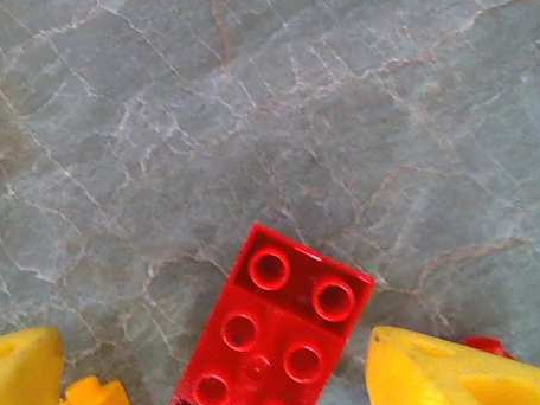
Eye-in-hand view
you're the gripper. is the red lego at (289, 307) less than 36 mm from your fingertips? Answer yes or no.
Yes.
